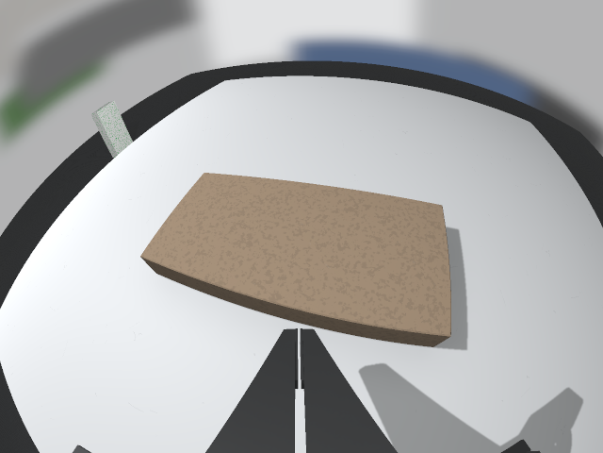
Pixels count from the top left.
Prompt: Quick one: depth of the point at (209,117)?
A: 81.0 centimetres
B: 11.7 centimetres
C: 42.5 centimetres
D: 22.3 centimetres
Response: C

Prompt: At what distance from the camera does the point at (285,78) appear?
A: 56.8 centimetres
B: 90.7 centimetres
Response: A

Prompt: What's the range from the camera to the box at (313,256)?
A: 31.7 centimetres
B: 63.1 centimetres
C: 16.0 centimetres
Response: C

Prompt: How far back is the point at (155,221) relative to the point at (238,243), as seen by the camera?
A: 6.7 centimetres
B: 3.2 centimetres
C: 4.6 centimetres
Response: A

